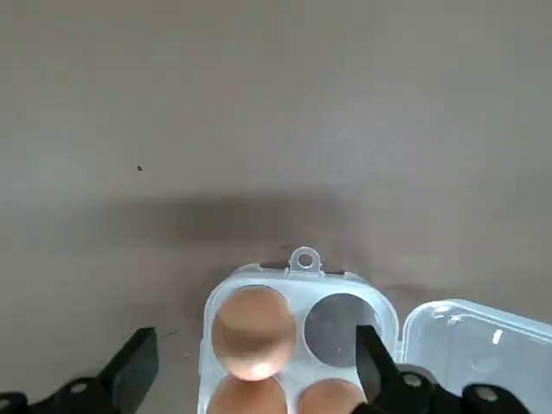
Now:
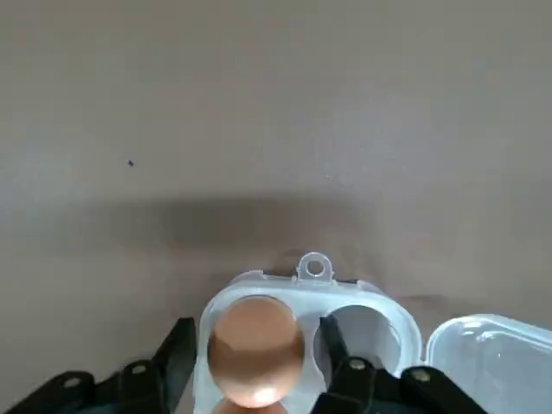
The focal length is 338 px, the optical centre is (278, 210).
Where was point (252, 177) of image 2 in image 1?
[248, 179]
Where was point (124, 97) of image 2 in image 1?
[130, 106]
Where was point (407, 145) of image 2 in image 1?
[389, 149]
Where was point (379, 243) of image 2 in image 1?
[363, 238]
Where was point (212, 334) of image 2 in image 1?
[215, 319]
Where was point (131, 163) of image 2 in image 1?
[139, 168]
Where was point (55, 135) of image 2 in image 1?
[68, 142]
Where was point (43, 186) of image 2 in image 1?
[58, 189]
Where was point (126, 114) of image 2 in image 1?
[133, 122]
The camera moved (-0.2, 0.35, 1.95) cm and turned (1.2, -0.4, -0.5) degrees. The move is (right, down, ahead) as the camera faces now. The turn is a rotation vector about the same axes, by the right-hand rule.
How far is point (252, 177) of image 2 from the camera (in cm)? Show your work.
Same point in image 1: (248, 179)
Lens distortion: small
With the camera's turn undone = (248, 179) rotated by (-1.2, 0.4, 0.5) degrees = (251, 186)
Shift in y = 186 - 177 = 9 px, too small to triangulate
Estimated depth: about 18.5 cm
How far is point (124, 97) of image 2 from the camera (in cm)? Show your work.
Same point in image 1: (130, 106)
Lens distortion: small
With the camera's turn undone = (130, 106) rotated by (-1.2, 0.4, 0.5) degrees = (135, 113)
Shift in y = 113 - 97 = 16 px
Pixels from centre = 113 - 210 = -97 px
Depth = (focal length * move down - pixels from centre * move ahead) / shift = (338 * 0.35 - (-97) * 1.95) / 16 = (118.3 - (-189.15)) / 16 = 307.45 / 16 = 19.2 cm
